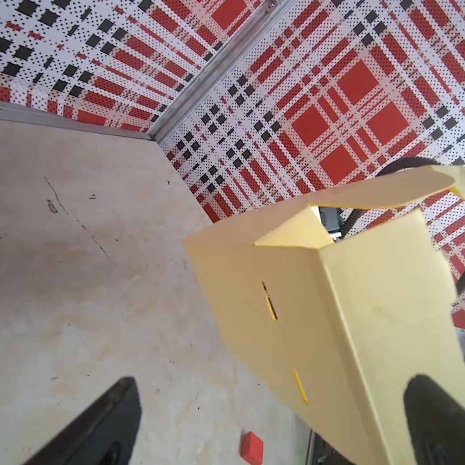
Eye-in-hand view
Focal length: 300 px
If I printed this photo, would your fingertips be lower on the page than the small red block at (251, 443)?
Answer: no
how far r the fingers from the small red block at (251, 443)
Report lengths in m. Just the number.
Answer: 0.434
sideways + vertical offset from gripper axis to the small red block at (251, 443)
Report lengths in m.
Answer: 0.031 to the left / 0.386 down
